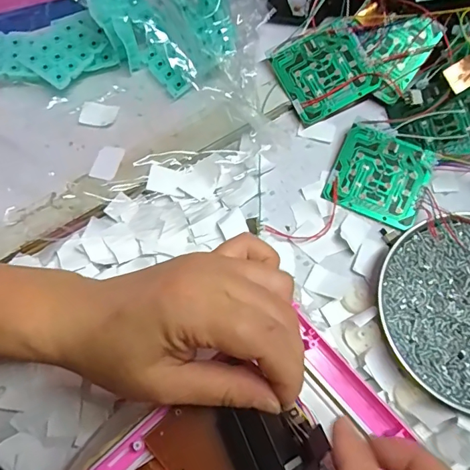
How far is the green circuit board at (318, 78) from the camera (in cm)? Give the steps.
Opposite edges: (284, 91), (363, 48)
Physical size ~ 7.5 cm
Size in pixels = sqrt((363 - 284)**2 + (91 - 48)**2) = 90 px
Focal length ~ 450 px
Depth = focal length * physical size / size in pixels = 450 * 7.5 / 90 = 37.5 cm
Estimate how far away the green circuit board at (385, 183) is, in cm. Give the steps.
Opposite edges: (335, 158), (422, 192)
Physical size ~ 7.4 cm
Size in pixels = sqrt((422 - 335)**2 + (192 - 158)**2) = 93 px
Depth = focal length * physical size / size in pixels = 450 * 7.4 / 93 = 35.8 cm
